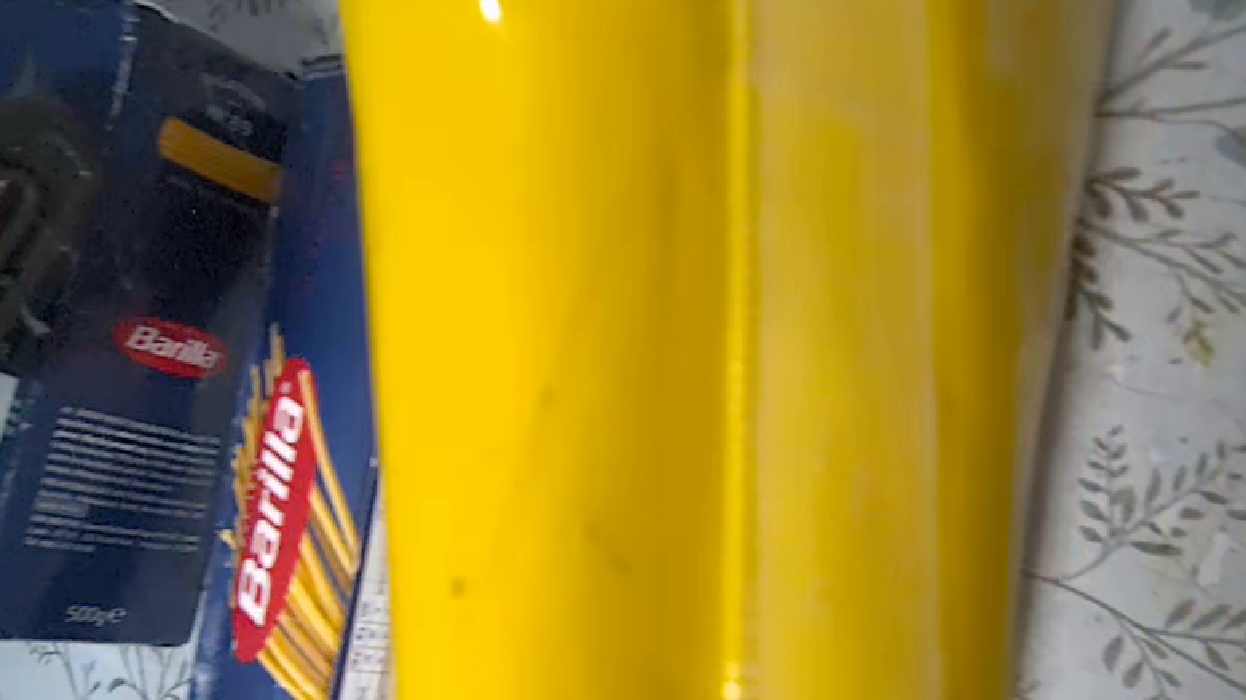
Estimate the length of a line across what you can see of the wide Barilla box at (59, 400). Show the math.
Actual size ≈ 19.1 cm
Edges: (14, 638), (136, 4)
Size in the image = √((136 - 14)² + (638 - 4)²) = 646 px
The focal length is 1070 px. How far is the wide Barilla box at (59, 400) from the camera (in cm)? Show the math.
Depth = focal length × actual size / size in the image = 1070 × 19.1 / 646 = 31.6 cm
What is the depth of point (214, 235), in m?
0.361
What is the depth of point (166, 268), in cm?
35.1
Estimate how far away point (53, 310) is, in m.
0.331
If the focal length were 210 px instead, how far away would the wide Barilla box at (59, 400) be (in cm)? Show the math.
Depth = focal length × actual size / size in the image = 210 × 19.1 / 646 = 6.2 cm
